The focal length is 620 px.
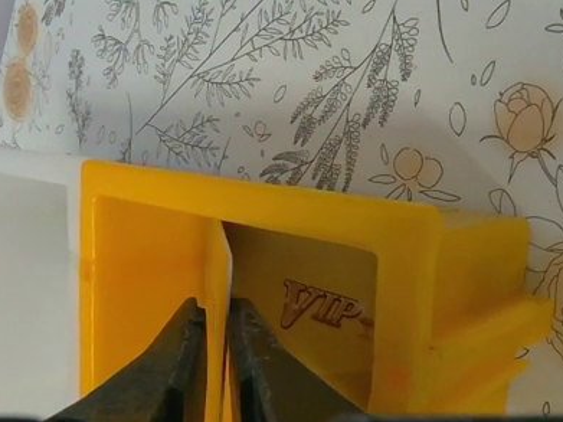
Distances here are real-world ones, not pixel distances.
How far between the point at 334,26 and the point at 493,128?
0.226 ft

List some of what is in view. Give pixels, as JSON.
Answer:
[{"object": "card", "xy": [225, 265]}]

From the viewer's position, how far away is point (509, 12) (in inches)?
7.27

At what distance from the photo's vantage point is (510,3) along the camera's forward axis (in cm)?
18.4

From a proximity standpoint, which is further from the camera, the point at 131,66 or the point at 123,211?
the point at 131,66

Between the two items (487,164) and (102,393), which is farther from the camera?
(487,164)

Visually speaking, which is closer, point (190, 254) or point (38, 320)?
point (190, 254)

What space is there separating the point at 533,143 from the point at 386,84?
0.170 feet

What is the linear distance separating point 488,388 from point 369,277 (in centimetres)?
4.0

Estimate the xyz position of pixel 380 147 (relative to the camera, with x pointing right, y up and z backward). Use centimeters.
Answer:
(3.3, 2.1, -21.4)

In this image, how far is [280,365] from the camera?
0.101 meters

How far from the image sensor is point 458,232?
0.141m

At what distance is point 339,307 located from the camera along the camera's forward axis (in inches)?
7.04

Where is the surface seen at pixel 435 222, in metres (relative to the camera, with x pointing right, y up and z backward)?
(0.028, -0.002, -0.119)

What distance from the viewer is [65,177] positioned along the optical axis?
0.203 metres

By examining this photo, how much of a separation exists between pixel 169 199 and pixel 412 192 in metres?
0.083

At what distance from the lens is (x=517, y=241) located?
0.176m

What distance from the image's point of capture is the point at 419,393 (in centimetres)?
12.2
